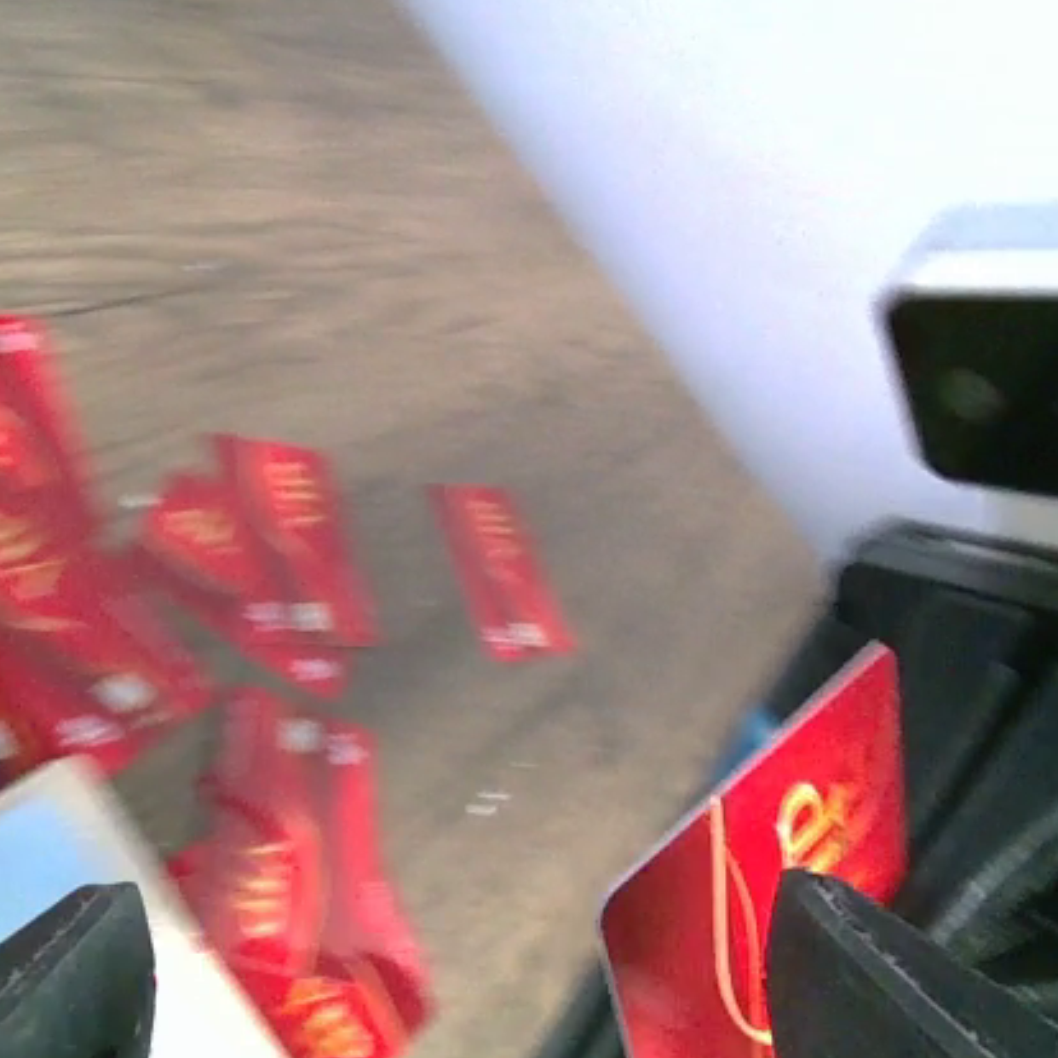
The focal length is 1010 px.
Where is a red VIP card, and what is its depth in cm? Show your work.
Position in the image: (514, 609)
Edge pixels: (461, 485), (533, 652)
Span in pixels = sqrt((533 - 461)^2 + (652 - 485)^2) = 182 px
True span: about 8.3 cm
Distance = focal length * true span / span in pixels = 1010 * 8.3 / 182 = 46.1 cm
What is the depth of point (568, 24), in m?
0.682
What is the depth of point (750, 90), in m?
0.640
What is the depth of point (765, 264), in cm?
67.0
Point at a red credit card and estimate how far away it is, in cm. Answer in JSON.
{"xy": [282, 486], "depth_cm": 38.0}
